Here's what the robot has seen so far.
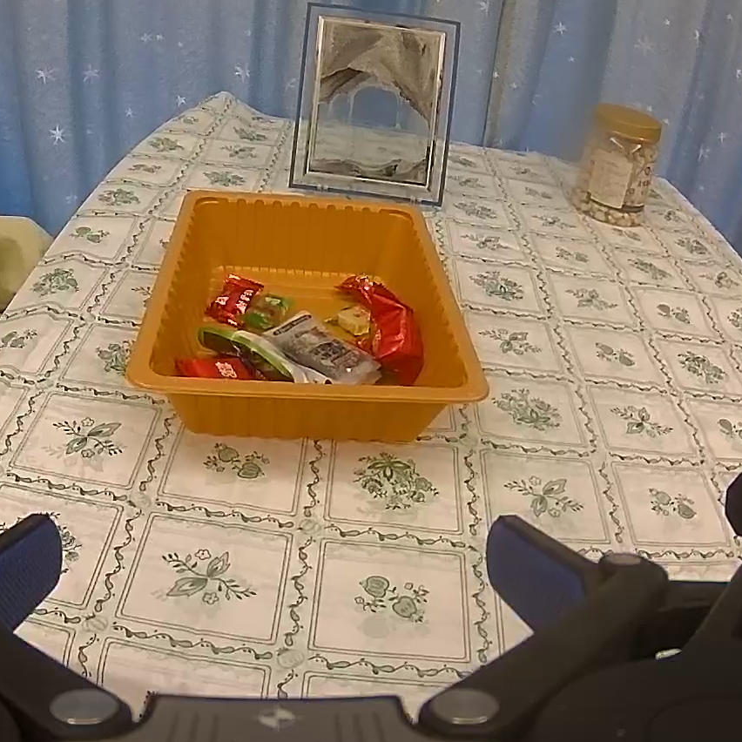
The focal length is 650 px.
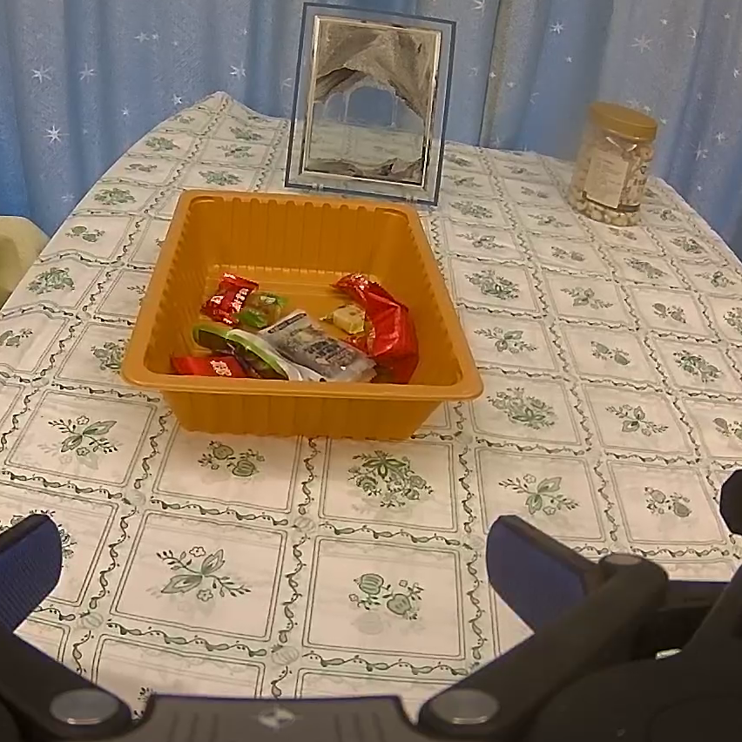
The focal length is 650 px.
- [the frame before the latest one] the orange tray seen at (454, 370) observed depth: 40.4cm
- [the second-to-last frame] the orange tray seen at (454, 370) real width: 21.5cm
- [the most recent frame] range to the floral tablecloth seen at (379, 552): 35.8cm
